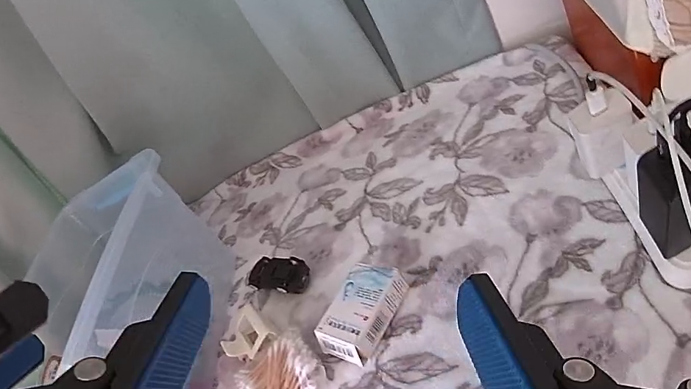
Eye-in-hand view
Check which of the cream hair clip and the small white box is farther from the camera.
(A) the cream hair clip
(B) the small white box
A
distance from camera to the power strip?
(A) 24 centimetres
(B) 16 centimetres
A
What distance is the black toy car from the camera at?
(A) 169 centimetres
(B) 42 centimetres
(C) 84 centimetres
B
